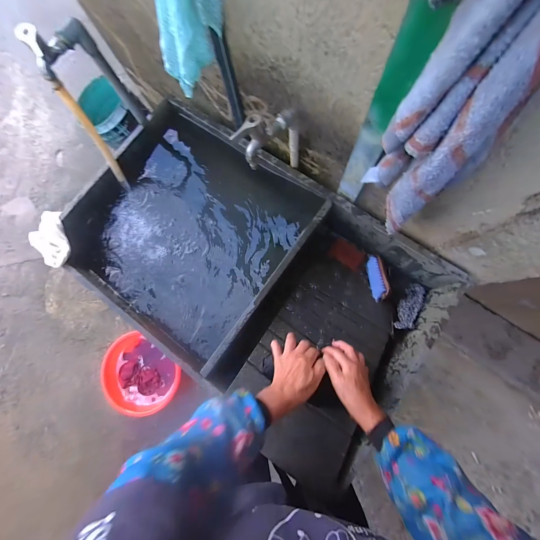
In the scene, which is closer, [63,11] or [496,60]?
[496,60]

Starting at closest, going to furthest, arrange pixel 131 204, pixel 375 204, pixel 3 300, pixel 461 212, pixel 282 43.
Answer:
1. pixel 282 43
2. pixel 461 212
3. pixel 375 204
4. pixel 131 204
5. pixel 3 300

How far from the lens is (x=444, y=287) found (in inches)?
23.57

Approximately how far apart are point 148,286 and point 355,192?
1.869ft

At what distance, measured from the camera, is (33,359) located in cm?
123.4

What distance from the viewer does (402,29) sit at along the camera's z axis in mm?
266

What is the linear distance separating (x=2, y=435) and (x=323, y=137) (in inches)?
76.02

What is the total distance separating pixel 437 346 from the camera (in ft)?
3.493

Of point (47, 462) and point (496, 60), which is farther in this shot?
point (47, 462)

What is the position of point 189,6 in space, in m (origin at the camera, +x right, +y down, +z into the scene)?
(-0.112, -0.366, 0.339)

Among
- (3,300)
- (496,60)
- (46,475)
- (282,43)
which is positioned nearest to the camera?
(496,60)

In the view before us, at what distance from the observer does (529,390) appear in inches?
37.84

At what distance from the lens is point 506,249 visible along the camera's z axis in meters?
0.429

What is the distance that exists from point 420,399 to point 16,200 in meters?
2.288

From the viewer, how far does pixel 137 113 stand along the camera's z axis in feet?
2.141

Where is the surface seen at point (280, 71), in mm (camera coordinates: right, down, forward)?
(17, -342, 421)

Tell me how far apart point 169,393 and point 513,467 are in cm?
145.7

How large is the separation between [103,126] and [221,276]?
0.950 meters

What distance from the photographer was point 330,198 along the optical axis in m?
0.597

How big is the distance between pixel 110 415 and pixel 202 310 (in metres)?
1.114

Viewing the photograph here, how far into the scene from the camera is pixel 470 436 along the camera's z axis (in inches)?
40.36

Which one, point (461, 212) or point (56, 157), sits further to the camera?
point (56, 157)

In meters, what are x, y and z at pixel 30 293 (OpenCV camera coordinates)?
(-1.290, 0.129, 1.301)
